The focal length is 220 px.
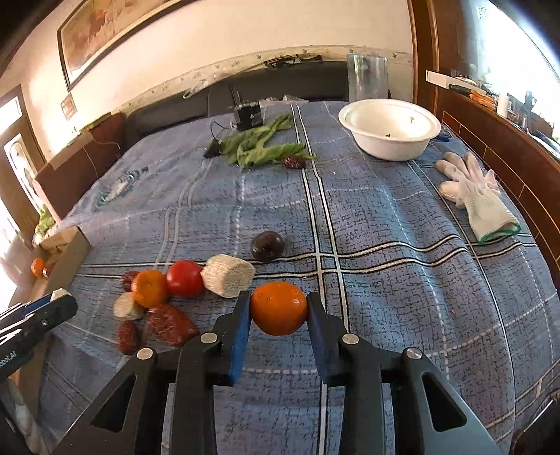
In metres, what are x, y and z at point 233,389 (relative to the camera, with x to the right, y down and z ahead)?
(-0.027, 0.092, 0.109)

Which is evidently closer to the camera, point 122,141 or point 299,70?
point 299,70

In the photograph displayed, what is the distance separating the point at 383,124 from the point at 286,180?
202 millimetres

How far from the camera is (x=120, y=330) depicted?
128 mm

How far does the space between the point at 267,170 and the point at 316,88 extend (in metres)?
1.056

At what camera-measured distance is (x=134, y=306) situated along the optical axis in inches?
5.66

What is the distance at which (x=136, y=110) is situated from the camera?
1196 mm

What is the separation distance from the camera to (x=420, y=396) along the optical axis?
4.1cm

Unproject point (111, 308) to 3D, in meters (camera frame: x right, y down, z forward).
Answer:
(-0.165, 0.067, 0.161)

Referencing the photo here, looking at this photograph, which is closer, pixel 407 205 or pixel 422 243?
pixel 422 243

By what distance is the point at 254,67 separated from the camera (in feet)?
3.358

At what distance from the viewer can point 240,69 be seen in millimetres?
1056

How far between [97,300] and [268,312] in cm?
20.8

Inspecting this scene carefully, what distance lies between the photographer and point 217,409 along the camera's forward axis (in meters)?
0.100

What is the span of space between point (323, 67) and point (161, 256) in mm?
1263

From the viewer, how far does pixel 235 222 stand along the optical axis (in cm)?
20.4

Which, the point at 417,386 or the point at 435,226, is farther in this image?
the point at 435,226

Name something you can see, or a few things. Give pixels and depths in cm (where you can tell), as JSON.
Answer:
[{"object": "glass", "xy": [368, 78]}, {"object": "date", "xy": [294, 162], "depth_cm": 25.6}, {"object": "white glove", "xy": [480, 196]}, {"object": "white bowl", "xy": [389, 128], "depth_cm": 27.5}, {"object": "orange", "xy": [279, 309], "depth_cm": 9.9}, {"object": "pale chunk", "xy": [229, 275], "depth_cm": 14.1}]
